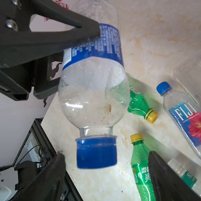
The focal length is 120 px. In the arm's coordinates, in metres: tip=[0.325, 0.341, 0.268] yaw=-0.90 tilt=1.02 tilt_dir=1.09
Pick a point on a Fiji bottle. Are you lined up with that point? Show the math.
Fiji bottle: at (195, 122)
Going straight down, the gripper lands at: (104, 158)
Error right in the picture: about 0.079 m
Error up in the picture: about 0.047 m
Picture right, in the arm's axes = (cos(yaw), sin(yaw)) = (cos(-0.90), sin(-0.90)) = (0.622, -0.783)
Picture up, in the arm's axes = (-sin(yaw), cos(yaw)) = (0.783, 0.622)
Move = error right * picture right + error up * picture up = 0.079 * (0.622, -0.783) + 0.047 * (0.783, 0.622) = (0.086, -0.033) m
New position = tip + move = (0.325, 0.341) + (0.086, -0.033) = (0.411, 0.308) m
Length of the move = sqrt(0.086^2 + (-0.033)^2) = 0.092 m
Lined up (within 0.02 m)? 0.092 >= 0.02, so no
